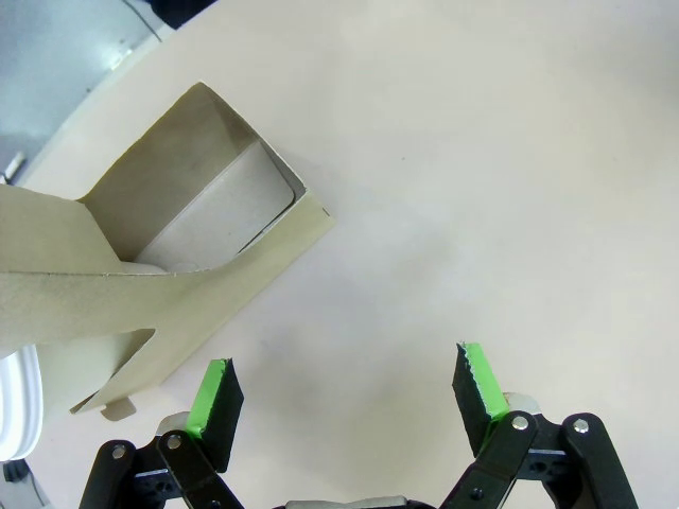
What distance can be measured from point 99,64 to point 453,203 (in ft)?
5.830

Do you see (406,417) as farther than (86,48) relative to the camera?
No

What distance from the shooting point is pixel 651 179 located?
21.8cm

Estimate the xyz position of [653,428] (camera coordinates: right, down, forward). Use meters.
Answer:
(0.243, 0.131, 0.204)

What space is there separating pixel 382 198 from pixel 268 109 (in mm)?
106

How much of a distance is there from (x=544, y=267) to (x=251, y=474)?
0.249 meters

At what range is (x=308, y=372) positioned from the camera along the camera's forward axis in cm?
24.4

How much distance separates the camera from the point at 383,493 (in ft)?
0.757

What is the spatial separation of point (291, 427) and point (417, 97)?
9.58 inches

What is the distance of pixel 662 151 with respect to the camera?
0.217m

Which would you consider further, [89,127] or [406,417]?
[89,127]

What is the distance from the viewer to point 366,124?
0.823 ft

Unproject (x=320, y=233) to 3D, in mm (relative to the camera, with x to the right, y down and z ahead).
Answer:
(-11, -17, 241)

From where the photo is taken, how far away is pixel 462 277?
23.5 centimetres

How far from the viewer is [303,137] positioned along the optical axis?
0.256 metres

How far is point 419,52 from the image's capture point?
250mm

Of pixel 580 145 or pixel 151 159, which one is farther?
pixel 580 145
